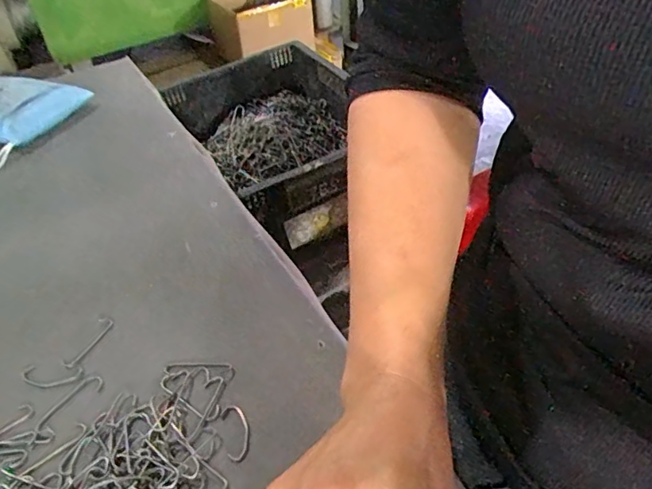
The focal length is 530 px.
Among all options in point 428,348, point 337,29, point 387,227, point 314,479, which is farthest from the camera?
point 337,29

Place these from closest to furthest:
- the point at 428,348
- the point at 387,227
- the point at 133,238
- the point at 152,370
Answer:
1. the point at 428,348
2. the point at 387,227
3. the point at 152,370
4. the point at 133,238

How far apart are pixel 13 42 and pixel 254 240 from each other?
2.365 meters

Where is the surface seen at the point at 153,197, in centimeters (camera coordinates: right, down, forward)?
(-15.5, -4.2, 47.3)

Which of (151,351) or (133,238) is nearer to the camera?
(151,351)

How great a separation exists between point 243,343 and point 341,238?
13.81 inches

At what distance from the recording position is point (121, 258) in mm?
402

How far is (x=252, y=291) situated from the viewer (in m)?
0.361

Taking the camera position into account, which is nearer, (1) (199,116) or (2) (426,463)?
(2) (426,463)

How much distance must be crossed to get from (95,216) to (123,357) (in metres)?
0.183

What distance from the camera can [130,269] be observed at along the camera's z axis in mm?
391

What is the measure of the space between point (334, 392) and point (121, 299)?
166 mm

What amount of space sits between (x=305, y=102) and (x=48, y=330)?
569 mm

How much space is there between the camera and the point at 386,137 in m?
0.297

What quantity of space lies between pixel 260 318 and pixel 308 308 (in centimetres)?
3.1

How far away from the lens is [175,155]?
0.523m

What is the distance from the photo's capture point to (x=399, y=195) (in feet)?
0.894

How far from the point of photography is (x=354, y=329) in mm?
266

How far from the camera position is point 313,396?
29.1 centimetres

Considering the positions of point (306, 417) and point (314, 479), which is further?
point (306, 417)

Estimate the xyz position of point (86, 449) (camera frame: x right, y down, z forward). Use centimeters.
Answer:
(-12.5, 10.7, 26.9)

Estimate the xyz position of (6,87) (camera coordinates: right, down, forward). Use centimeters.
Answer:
(-37.4, -18.4, 61.0)

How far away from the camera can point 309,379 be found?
30.0cm
